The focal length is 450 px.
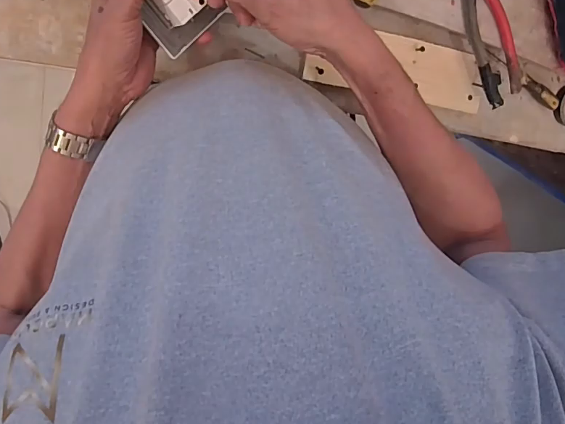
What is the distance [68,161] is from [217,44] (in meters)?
0.256

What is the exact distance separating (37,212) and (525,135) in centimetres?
67.1

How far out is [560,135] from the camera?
25.49 inches

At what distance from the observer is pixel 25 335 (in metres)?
0.221

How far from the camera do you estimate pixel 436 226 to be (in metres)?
0.409

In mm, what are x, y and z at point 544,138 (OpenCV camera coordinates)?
(434, -97, 637)

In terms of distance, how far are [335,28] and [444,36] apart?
1.028 ft

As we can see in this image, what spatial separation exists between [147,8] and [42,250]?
9.41 inches

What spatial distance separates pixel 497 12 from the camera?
473 millimetres

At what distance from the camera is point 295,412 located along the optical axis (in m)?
0.186

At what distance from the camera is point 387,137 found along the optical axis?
0.378m

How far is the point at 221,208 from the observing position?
26.6 cm

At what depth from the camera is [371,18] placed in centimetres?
50.7

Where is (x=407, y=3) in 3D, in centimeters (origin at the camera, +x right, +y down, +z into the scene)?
(15.4, -23.6, 46.9)

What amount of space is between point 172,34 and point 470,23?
1.169ft

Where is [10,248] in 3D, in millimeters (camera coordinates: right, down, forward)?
(-250, 45, 362)

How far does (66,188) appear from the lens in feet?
1.173

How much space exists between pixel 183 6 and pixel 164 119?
106 millimetres
